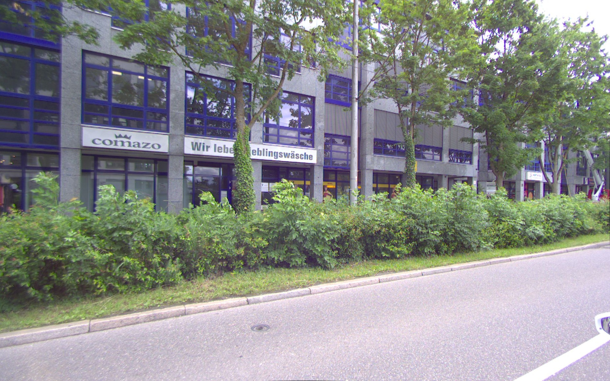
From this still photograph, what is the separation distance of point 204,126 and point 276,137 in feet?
12.1

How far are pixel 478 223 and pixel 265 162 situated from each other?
1234 cm

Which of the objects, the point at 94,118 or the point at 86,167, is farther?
the point at 86,167

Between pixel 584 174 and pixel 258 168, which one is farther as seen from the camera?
pixel 584 174

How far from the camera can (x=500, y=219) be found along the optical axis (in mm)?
9308

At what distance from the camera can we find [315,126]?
17520 mm

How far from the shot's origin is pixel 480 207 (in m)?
9.58

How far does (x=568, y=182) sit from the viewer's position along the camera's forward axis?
34917mm

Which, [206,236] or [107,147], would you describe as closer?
[206,236]

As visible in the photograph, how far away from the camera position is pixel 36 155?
44.9 ft

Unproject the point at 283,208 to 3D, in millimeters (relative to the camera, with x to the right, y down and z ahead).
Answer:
(-432, 274, 5678)

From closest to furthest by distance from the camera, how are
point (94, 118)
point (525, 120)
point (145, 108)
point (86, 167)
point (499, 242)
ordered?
point (499, 242) < point (94, 118) < point (145, 108) < point (86, 167) < point (525, 120)

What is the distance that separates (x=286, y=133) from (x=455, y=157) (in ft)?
49.7

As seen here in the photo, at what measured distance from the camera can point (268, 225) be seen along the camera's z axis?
5821 millimetres

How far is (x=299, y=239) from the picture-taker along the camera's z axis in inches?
228

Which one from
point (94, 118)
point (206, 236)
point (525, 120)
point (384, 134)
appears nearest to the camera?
point (206, 236)

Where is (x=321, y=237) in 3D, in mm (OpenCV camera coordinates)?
(285, 838, 6027)

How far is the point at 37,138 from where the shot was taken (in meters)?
11.9

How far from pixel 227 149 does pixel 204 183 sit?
3.33 meters

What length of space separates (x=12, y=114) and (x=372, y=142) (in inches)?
664

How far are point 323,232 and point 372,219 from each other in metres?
1.39

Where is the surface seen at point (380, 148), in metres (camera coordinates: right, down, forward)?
(4.69, -2.78, 20.18)

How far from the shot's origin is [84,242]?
164 inches
